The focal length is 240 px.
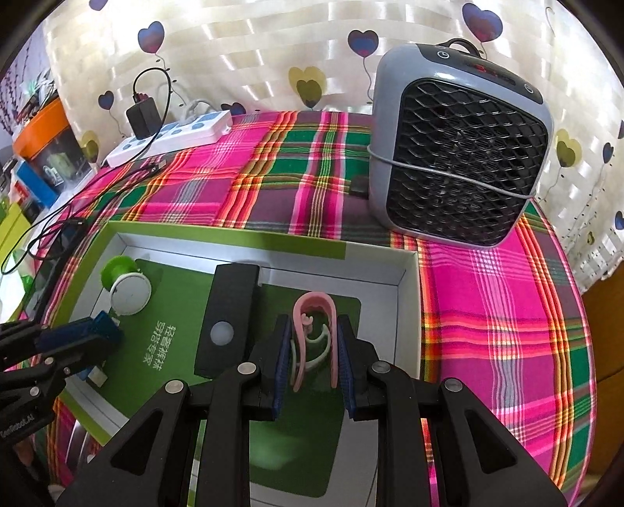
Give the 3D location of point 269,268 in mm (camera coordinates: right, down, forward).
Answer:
(-26, 5, 152)

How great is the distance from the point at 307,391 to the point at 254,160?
23.3 centimetres

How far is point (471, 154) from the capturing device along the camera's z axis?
0.320ft

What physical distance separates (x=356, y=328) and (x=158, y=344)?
125 mm

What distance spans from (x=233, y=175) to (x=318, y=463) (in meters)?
0.25

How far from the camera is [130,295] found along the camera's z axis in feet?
0.42

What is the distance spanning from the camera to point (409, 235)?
162 millimetres

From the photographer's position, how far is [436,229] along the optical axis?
142mm

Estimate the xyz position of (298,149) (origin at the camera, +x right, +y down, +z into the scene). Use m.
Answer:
(-0.013, -0.128, 0.253)

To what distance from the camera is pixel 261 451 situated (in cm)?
9.3

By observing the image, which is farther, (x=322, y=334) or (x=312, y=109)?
(x=312, y=109)

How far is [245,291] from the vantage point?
12.2 centimetres

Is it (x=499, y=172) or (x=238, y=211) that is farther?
(x=238, y=211)

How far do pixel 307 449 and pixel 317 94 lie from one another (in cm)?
41.2

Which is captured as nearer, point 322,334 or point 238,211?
point 322,334

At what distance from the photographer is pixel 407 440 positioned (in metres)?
0.05

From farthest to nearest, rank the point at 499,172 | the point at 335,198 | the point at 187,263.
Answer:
the point at 335,198 → the point at 187,263 → the point at 499,172

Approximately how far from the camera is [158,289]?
0.15 meters

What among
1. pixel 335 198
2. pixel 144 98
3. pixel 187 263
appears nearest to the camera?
pixel 187 263

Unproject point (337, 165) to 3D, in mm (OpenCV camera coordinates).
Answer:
(28, -98, 229)

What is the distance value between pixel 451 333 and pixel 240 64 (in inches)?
16.78

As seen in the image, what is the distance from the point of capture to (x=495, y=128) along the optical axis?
0.08 m

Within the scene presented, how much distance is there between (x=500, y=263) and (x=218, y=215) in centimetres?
24.1
